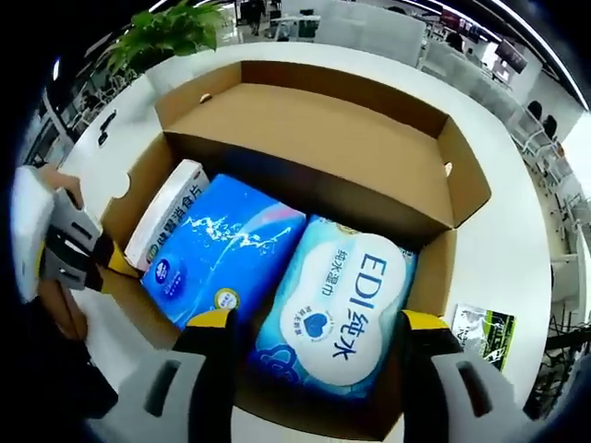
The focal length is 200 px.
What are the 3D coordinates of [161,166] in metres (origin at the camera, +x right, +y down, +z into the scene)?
(-0.168, -0.066, 0.165)

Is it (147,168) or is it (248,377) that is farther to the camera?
(147,168)

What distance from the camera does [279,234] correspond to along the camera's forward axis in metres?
0.143

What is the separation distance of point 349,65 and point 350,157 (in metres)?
0.521

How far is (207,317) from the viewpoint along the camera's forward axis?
8.6cm

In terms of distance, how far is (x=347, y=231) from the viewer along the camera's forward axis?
0.148 metres

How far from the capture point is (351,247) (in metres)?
0.135

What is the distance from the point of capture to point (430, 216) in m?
0.114

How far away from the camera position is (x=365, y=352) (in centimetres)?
10.4

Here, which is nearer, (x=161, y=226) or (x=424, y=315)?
(x=424, y=315)

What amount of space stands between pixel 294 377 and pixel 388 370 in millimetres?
65

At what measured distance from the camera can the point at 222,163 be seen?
0.158 m

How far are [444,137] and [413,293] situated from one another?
0.174m

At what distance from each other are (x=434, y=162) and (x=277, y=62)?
231 millimetres

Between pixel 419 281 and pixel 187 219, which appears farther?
pixel 187 219

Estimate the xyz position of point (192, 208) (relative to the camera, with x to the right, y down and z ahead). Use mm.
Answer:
(-104, -15, 151)

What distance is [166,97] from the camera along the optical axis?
135mm

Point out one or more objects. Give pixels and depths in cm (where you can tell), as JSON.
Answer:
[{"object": "white carton", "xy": [166, 212], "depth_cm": 14.1}, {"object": "white-and-blue EDI wipes pack", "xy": [337, 309], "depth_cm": 11.6}, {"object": "blue tissue pack", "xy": [217, 249], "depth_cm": 13.2}, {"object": "brown shoe box", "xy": [140, 311]}, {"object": "potted plant", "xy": [171, 23]}, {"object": "green-and-black leaflet", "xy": [480, 328]}]
